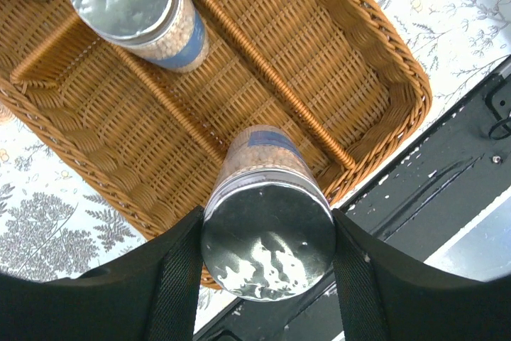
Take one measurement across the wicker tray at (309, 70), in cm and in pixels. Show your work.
True size ≈ 35.8 cm
Opposite edges: (21, 118), (423, 118)
Size in the image = 423 − 21 = 402 px
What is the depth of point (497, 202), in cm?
37.1
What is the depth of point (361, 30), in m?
0.283
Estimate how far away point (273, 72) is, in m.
0.268
